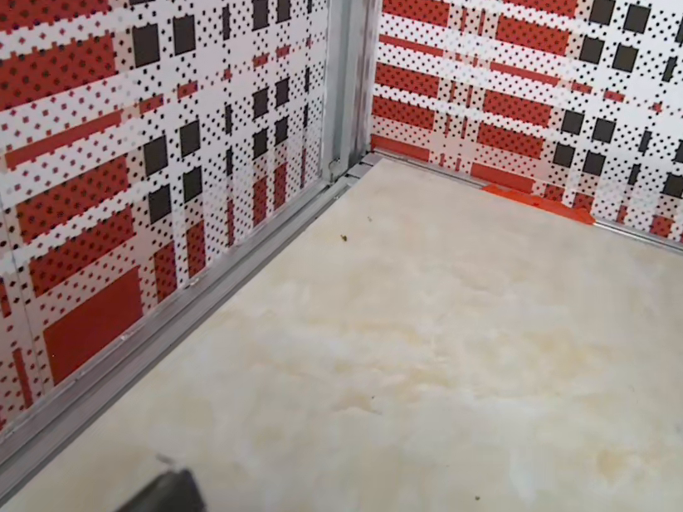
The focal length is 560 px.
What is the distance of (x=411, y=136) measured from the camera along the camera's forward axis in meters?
0.582

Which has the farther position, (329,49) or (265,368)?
(329,49)

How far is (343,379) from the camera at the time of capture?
0.335 metres

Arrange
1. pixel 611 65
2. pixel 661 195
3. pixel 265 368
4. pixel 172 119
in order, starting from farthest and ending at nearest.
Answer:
pixel 661 195 → pixel 611 65 → pixel 172 119 → pixel 265 368

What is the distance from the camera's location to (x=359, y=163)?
58.7cm

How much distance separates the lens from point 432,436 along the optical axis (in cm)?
30.4

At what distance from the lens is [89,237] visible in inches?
14.66

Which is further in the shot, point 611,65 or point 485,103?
point 485,103

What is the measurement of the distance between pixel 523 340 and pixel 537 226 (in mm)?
142

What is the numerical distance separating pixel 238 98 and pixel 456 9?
8.40 inches

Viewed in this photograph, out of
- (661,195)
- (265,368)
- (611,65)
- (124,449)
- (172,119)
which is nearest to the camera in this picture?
(124,449)

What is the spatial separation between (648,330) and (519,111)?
23.8 cm

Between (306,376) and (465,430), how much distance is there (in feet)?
0.307

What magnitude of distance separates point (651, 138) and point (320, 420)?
380 millimetres

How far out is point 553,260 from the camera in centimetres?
43.1

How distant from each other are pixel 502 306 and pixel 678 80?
25.8cm

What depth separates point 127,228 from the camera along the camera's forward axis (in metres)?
0.397

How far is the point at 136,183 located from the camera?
38.9 centimetres

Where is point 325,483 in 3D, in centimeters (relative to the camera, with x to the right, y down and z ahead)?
(-0.4, 9.9, 28.6)

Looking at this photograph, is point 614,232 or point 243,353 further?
point 614,232

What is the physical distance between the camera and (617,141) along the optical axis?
1.595 ft

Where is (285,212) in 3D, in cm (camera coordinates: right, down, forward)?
(-4.8, -4.0, 55.5)

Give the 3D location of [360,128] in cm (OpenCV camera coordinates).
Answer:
(2.3, -12.5, 58.1)
